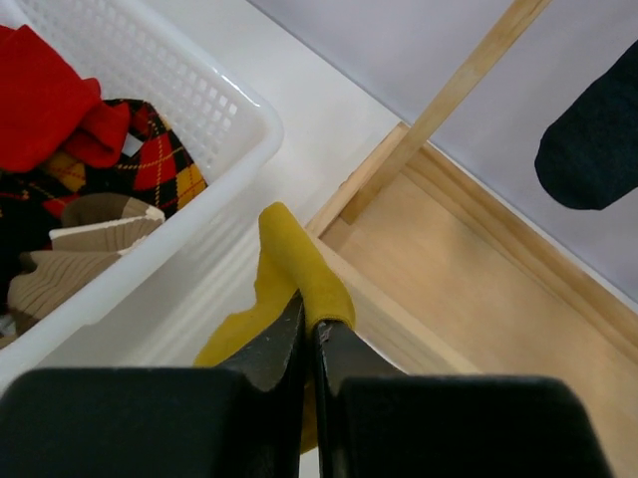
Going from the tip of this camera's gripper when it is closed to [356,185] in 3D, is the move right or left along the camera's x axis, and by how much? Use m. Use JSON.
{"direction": "right", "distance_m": 0.040}

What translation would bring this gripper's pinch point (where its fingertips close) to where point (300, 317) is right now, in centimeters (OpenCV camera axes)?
(-0.2, 0.1, -3.6)

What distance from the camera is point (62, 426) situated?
0.03 m

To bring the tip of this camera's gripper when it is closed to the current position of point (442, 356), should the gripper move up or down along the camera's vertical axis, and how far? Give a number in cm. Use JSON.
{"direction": "down", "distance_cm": 7.3}

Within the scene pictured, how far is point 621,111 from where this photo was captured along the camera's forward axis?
25.6 cm

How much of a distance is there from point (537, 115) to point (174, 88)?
44.4 centimetres

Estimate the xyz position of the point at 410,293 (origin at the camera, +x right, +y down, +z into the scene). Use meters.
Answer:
(0.093, 0.052, 0.399)

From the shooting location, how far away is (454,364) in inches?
12.55

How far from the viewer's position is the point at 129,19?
303mm

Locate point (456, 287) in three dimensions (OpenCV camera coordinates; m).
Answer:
(0.151, 0.050, 0.429)

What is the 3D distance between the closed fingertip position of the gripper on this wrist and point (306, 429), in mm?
56

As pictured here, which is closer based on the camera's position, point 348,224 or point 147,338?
point 147,338

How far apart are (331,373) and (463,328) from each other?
1.204 feet

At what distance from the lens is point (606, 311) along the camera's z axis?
466 mm

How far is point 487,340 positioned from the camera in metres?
0.41

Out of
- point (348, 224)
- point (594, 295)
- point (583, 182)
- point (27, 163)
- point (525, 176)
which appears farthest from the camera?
point (525, 176)

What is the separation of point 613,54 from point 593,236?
0.25 meters

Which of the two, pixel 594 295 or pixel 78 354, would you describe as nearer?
pixel 78 354

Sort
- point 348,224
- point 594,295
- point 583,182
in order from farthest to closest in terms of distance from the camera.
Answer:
1. point 594,295
2. point 348,224
3. point 583,182

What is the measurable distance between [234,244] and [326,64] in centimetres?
34.0

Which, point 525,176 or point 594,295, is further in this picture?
point 525,176

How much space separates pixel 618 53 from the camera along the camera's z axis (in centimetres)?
42.7

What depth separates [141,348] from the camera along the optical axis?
0.28m

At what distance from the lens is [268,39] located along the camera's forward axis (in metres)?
0.53

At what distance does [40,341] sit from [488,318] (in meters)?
0.40

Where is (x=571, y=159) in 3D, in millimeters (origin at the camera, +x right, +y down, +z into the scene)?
(184, -60, 282)

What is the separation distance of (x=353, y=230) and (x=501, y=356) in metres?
0.20
